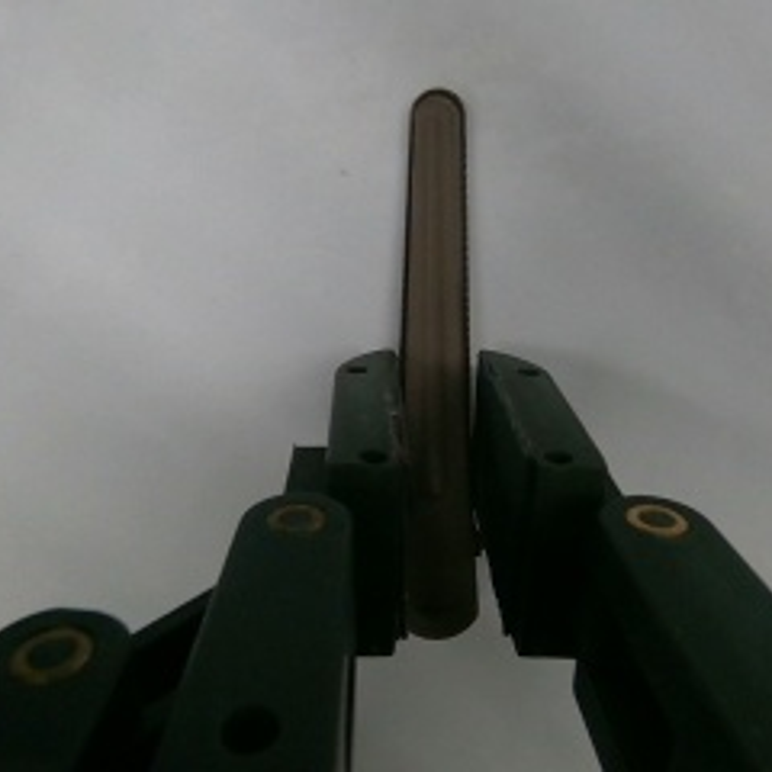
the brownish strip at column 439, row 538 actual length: 76 mm
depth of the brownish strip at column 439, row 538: 87 mm
